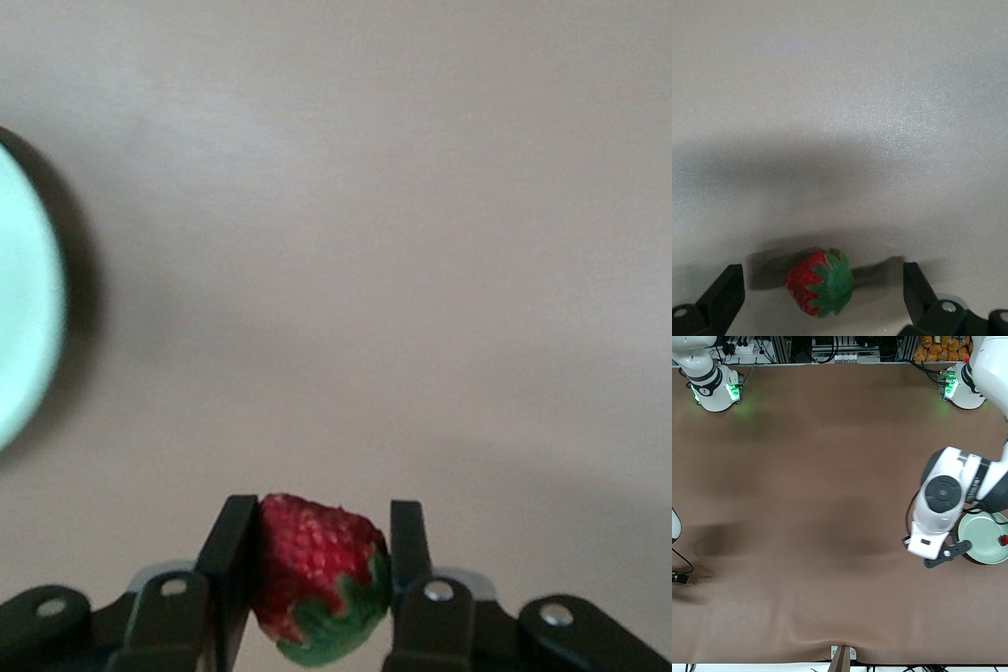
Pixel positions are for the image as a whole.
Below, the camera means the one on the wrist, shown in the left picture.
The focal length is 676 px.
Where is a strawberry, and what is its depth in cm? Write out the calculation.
Position in the image: (317, 580)
Edges: (319, 665), (328, 505)
Apparent span = sqrt((328 - 319)^2 + (665 - 505)^2) = 160 px
Actual span: about 3.1 cm
Distance from the camera = focal length * actual span / apparent span = 676 * 3.1 / 160 = 13.1 cm
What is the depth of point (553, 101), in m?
0.30
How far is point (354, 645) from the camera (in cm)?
13.5
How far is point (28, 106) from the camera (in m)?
0.34
